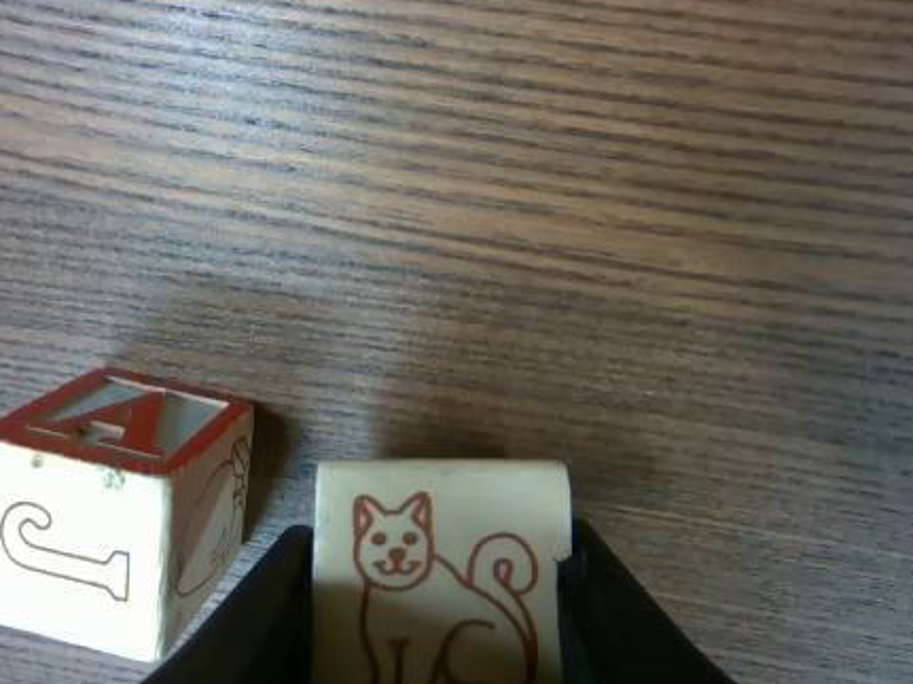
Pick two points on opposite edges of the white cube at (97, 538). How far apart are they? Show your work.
Actual span ≈ 4.1 cm
Edges: (74, 643), (133, 376)
Span in pixels = sqrt((133 - 74)^2 + (643 - 376)^2) = 273 px
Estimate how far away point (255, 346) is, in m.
0.115
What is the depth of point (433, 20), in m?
0.099
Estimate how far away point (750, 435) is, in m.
0.107
